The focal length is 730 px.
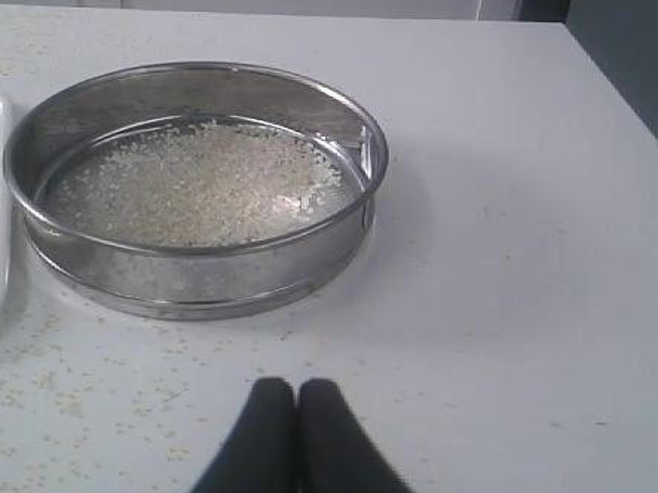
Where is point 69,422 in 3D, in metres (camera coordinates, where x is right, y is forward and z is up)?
(-0.107, 0.297, -0.072)

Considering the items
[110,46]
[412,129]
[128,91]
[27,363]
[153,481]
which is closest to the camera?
[153,481]

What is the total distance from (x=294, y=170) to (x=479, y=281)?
0.438 ft

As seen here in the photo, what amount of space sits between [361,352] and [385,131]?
8.24 inches

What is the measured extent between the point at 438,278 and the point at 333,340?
0.243 feet

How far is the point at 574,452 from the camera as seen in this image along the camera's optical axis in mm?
306

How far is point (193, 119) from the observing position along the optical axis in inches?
19.11

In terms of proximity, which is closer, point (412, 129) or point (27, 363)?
point (27, 363)

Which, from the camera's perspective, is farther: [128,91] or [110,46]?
[110,46]

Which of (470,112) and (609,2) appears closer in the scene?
(470,112)

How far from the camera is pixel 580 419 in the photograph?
1.047ft

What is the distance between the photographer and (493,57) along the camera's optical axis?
612 millimetres

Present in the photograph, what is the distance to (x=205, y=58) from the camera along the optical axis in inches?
22.83

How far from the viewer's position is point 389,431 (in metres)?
0.306

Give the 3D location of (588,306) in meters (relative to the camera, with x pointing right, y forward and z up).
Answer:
(0.129, 0.376, -0.030)

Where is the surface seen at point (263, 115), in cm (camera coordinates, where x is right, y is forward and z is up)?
(-4.4, 48.6, 8.8)

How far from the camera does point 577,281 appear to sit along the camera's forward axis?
391mm

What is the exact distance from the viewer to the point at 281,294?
1.154 feet

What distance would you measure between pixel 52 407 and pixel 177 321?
69 millimetres

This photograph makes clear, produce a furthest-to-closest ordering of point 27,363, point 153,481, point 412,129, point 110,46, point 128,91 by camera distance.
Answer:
point 110,46 > point 412,129 > point 128,91 > point 27,363 > point 153,481

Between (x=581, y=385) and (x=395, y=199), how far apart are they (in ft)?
0.512

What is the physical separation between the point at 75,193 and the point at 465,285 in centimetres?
22.4

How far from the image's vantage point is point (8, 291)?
35.4 centimetres
